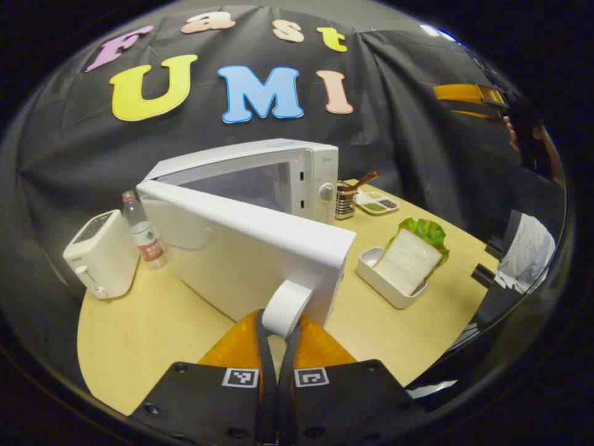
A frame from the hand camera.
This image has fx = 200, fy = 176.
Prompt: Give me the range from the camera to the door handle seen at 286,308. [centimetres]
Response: 11.2 cm

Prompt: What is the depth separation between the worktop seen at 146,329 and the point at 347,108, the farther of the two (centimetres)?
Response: 60.7 cm

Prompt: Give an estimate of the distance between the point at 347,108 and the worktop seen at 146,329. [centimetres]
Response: 124.0 cm

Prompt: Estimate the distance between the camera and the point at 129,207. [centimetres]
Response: 33.9 cm

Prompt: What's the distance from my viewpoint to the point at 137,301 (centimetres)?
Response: 30.8 cm

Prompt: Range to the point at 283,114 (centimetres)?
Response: 74.1 cm

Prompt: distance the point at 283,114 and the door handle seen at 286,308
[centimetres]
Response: 86.9 cm

